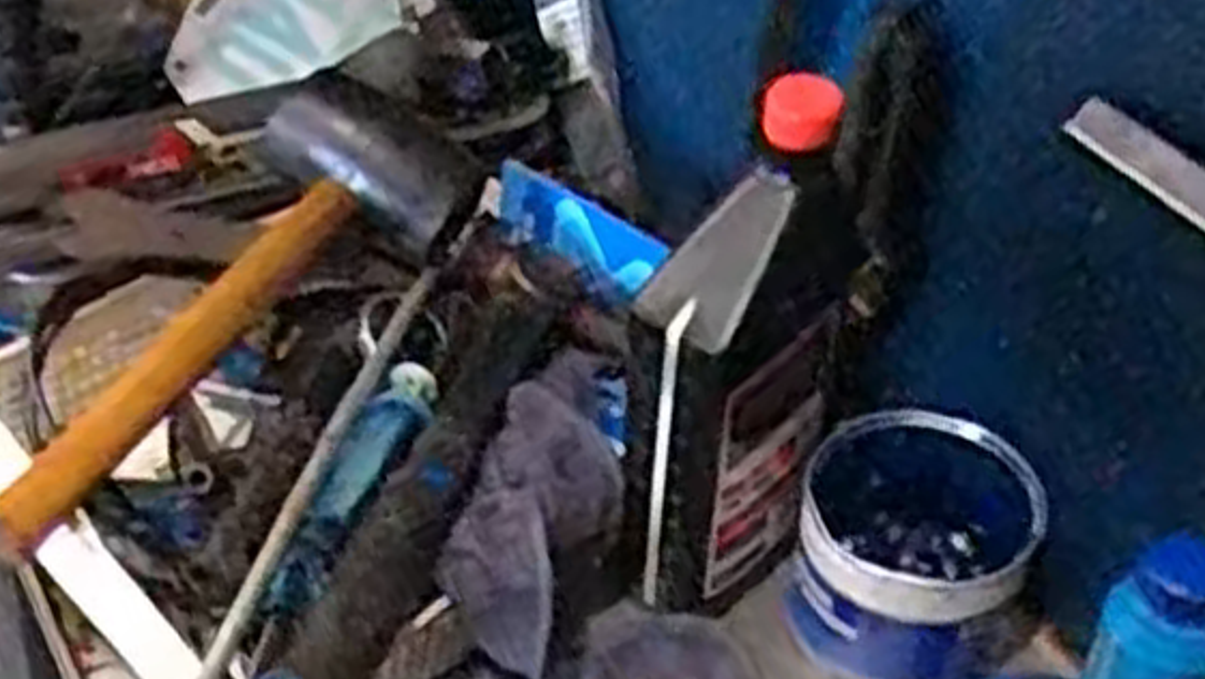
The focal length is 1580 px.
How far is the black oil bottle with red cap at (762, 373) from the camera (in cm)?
68.6
